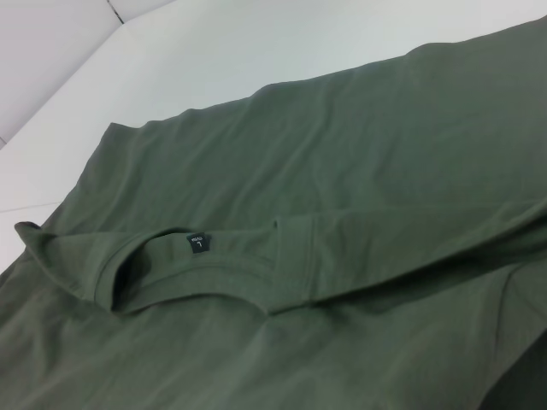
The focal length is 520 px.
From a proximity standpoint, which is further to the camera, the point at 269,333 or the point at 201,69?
the point at 201,69

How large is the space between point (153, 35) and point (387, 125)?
0.723 metres

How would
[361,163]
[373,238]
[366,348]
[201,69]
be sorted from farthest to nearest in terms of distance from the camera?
[201,69]
[361,163]
[373,238]
[366,348]

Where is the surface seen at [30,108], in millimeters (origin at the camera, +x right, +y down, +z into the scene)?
(-482, -195, 1019)

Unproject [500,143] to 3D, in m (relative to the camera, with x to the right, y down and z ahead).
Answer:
(0.150, -0.043, 0.352)

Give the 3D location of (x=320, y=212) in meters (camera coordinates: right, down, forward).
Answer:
(0.031, 0.003, 0.385)

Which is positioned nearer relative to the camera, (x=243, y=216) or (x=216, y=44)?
(x=243, y=216)

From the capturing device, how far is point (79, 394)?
14.07 inches

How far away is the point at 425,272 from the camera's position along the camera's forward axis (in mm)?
296

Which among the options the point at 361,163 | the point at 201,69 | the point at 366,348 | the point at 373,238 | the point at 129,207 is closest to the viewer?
the point at 366,348

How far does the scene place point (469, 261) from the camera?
0.287 meters

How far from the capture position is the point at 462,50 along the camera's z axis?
0.460 m

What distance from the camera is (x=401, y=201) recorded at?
1.164ft

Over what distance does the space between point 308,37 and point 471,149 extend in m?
0.350

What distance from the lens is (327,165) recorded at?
42.7 cm

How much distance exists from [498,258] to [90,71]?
95.6cm

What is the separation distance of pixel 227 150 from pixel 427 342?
322 millimetres

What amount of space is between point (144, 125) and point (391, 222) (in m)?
0.444

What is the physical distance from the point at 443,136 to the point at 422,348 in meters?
0.184

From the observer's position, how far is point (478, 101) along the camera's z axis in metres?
0.397

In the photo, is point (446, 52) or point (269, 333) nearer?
point (269, 333)

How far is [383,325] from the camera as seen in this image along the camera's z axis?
0.930 feet

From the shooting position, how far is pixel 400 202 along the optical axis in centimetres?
35.5
